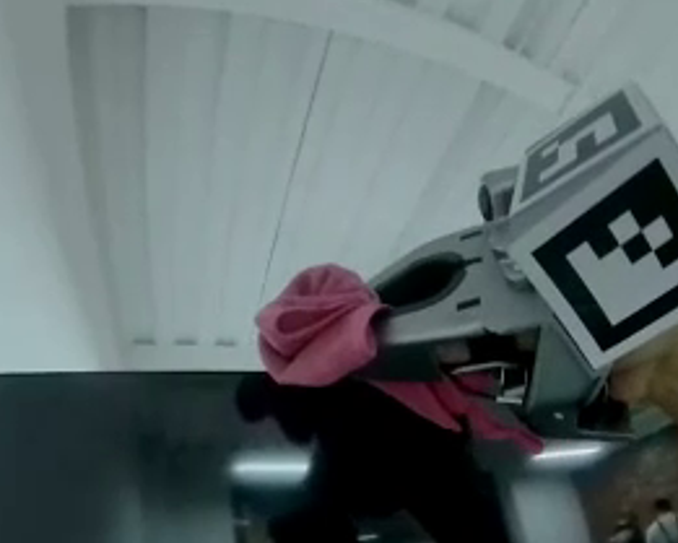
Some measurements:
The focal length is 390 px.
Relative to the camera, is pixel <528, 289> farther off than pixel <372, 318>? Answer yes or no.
no
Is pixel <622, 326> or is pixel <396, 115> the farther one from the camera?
pixel <396, 115>
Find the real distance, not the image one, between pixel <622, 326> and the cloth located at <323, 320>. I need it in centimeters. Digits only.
12.9
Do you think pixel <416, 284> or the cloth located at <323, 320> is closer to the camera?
cloth located at <323, 320>
